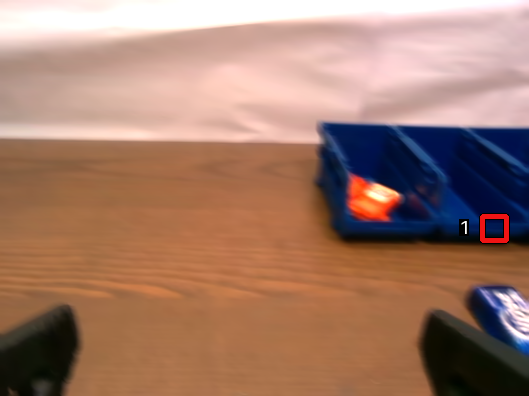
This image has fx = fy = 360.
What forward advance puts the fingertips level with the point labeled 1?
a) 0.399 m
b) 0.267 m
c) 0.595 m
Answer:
b
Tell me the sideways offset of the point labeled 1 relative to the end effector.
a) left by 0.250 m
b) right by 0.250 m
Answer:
b
